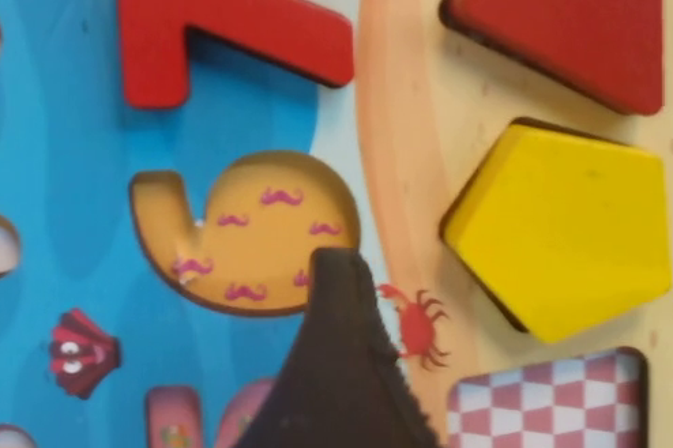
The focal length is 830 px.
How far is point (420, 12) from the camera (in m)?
0.14
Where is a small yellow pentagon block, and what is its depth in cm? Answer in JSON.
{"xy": [557, 224], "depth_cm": 13.7}
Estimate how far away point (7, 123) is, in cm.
14.8
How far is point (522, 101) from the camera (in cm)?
14.1
